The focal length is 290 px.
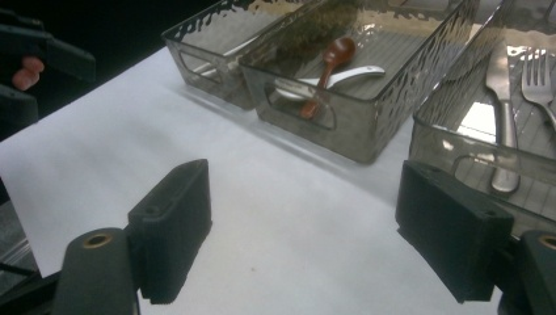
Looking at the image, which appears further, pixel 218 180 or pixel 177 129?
pixel 177 129

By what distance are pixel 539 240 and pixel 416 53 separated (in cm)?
21.8

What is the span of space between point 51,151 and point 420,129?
45.2 centimetres

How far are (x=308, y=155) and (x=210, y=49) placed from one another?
10.67 inches

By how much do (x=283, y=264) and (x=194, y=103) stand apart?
26.7cm

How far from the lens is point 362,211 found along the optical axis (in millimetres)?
237

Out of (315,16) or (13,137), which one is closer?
(315,16)

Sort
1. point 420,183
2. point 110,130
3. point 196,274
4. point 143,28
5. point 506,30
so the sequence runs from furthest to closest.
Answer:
point 143,28
point 110,130
point 506,30
point 196,274
point 420,183

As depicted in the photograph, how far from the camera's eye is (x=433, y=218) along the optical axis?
0.265 ft

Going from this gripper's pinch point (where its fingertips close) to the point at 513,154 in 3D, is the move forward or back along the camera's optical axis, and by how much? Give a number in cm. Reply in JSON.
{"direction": "forward", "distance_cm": 4.5}

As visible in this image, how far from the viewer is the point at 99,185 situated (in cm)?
32.4

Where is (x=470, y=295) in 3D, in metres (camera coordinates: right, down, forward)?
(0.048, 0.034, 0.070)

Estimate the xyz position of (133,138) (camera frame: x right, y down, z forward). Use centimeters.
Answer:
(-18.9, -2.5, 37.2)

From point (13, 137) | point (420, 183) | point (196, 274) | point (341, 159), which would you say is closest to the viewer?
point (420, 183)

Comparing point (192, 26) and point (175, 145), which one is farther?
point (192, 26)

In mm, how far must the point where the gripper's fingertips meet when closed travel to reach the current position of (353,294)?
130

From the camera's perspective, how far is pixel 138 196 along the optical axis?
301 mm

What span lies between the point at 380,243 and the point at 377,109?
10.2 cm

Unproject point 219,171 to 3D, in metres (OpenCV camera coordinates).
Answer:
(-0.061, 0.014, 0.302)

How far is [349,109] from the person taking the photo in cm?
22.6

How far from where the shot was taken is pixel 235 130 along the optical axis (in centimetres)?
34.1

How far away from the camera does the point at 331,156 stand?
284mm

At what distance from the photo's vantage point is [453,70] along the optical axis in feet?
0.733

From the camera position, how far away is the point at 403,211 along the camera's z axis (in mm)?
94

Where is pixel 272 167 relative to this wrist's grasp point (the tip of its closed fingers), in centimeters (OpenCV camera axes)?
(-1.4, 0.3, 17.8)

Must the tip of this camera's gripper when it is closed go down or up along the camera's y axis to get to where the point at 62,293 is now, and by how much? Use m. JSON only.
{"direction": "down", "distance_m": 0.016}

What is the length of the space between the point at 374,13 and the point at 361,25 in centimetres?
2.4
